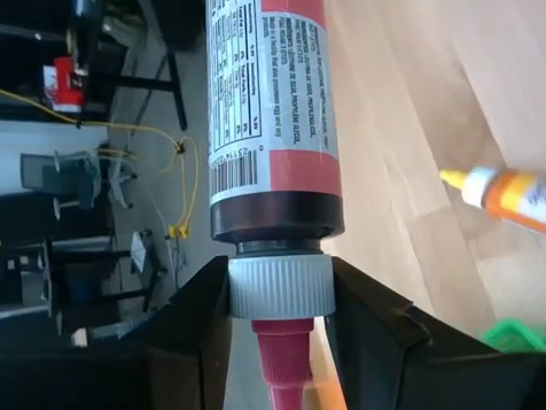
What depth would a depth sensor at the camera report for pixel [166, 267]? [cm] A rough figure will do. Answer: 329
What depth would a depth sensor at the camera report for the red bottle at [268, 102]? [cm] A rough figure will do. Answer: 9
What depth would a depth sensor at the camera report for pixel [44, 226]? [cm] A rough figure will do. Answer: 408
What depth would a depth sensor at the camera report for pixel [353, 66]? [cm] A rough figure will do. Answer: 39
What depth would a depth sensor at the camera report for pixel [404, 77]? [cm] A rough figure will do. Answer: 34
What depth would a depth sensor at the camera report for pixel [56, 69]? [cm] A rough figure will do. Answer: 222
quick q: pixel [457, 56] under 18 cm from the cam? Answer: No.
What's the distance to pixel [215, 340] from the camera position? [cm] A rough figure will do. Answer: 7
